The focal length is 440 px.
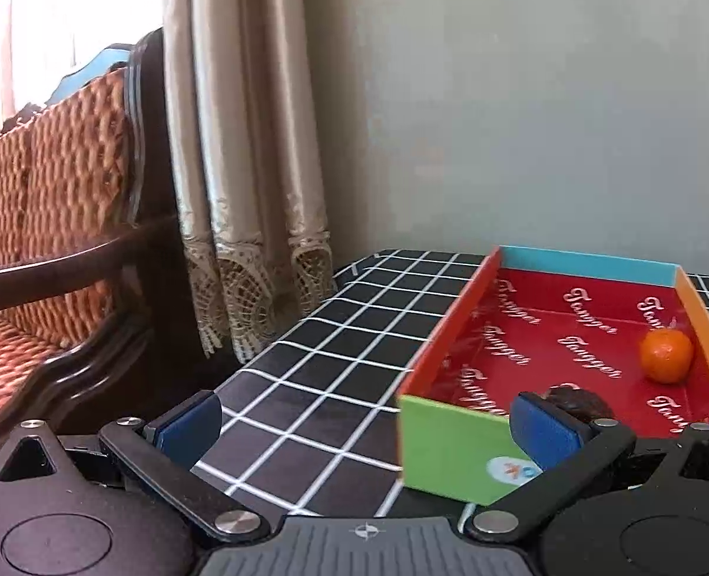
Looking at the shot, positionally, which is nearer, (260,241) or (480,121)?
(480,121)

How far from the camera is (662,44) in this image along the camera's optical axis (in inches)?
14.97

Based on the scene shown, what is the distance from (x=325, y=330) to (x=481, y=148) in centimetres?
33.1

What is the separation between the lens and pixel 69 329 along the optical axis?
29.31 inches

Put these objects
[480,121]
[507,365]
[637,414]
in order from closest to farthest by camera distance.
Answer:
[637,414]
[507,365]
[480,121]

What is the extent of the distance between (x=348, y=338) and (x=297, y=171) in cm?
30.3

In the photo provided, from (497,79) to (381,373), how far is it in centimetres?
41.2

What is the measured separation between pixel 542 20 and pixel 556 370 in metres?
0.43

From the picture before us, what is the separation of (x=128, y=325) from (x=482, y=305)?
570 millimetres

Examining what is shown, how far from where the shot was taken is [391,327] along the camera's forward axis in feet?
1.26

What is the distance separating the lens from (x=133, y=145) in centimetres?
63.1

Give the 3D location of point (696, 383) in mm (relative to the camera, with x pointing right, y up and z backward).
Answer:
(221, -62, -216)

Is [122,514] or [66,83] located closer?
[122,514]

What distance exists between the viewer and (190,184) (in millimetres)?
553

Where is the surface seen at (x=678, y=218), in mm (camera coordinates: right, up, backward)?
(411, 90, -445)

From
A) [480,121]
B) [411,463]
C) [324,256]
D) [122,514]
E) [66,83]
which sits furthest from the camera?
[66,83]

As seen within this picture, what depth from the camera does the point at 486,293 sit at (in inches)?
13.42

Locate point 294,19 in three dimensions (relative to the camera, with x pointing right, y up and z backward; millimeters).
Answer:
(-84, 366, -519)

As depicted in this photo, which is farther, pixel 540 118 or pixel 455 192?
pixel 455 192

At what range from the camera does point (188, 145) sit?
21.15 inches

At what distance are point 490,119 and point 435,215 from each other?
0.513 ft

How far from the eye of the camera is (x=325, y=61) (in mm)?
596

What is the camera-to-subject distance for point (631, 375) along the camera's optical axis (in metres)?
0.27
